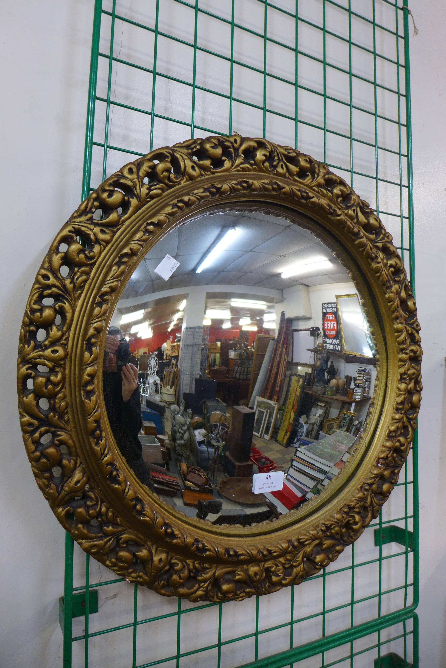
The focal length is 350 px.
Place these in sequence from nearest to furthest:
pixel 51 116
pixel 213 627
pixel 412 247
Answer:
1. pixel 51 116
2. pixel 213 627
3. pixel 412 247

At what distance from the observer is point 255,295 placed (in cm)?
66

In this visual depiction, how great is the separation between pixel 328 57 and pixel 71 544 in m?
1.20

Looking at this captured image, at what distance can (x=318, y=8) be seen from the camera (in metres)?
0.87

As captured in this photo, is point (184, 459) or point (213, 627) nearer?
point (184, 459)

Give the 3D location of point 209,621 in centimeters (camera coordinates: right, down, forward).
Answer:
(-3, 60, 74)

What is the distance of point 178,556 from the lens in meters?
0.60

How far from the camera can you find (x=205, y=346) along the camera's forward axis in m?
0.62

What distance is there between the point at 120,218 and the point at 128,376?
10.0 inches

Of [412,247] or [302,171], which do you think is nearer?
[302,171]

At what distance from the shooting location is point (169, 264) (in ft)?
2.00

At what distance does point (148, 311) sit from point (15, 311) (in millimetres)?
232

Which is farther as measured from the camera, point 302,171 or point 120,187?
point 302,171

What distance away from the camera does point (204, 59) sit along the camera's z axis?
745mm

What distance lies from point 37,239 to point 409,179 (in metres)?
0.91

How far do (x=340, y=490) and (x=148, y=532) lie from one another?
404mm

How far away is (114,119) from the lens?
2.19 feet

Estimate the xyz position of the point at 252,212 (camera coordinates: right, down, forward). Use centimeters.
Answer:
(6, -23, 68)

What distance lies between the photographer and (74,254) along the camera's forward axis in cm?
53

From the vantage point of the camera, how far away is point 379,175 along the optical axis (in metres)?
0.95

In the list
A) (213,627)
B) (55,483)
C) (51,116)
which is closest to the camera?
(55,483)

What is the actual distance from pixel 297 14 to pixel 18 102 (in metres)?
0.66

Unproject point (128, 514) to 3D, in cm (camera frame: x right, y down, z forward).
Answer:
(-15, 29, 56)
